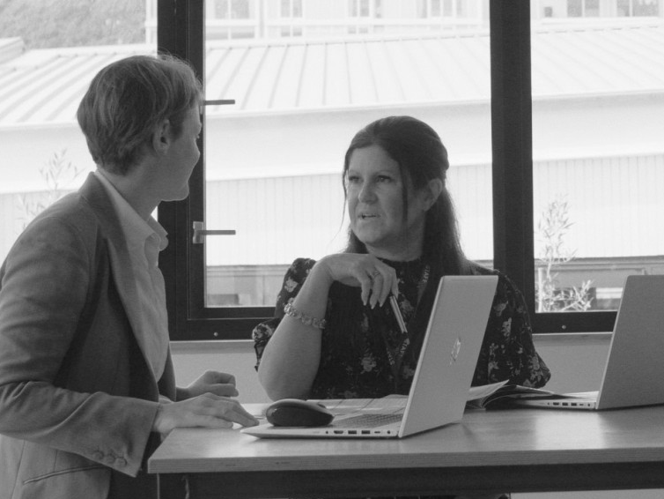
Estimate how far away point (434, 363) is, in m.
1.413
